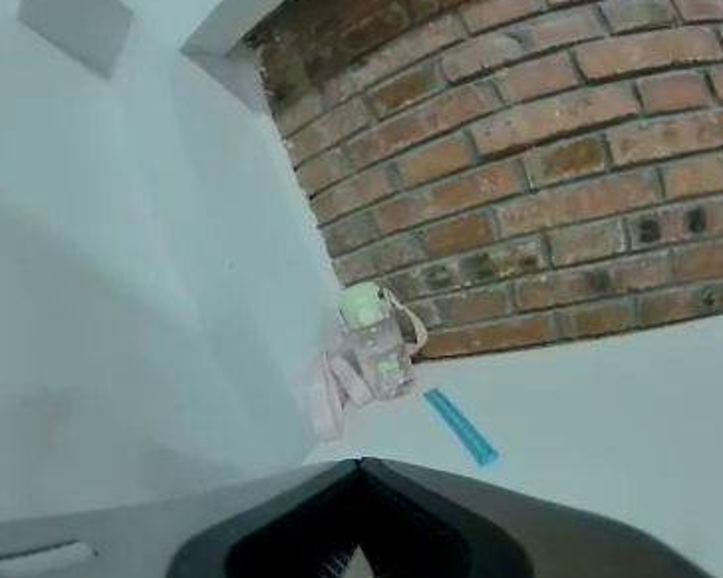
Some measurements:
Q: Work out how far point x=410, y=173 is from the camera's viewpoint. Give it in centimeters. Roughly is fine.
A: ~44 cm
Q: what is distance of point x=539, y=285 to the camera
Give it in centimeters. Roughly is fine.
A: ~40 cm
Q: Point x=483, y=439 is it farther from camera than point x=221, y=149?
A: No
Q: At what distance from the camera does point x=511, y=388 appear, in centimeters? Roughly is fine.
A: ~37 cm
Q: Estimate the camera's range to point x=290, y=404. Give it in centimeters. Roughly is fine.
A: ~42 cm
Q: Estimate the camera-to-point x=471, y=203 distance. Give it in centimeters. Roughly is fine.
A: ~41 cm
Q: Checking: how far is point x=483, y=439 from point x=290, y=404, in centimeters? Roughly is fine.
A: ~27 cm
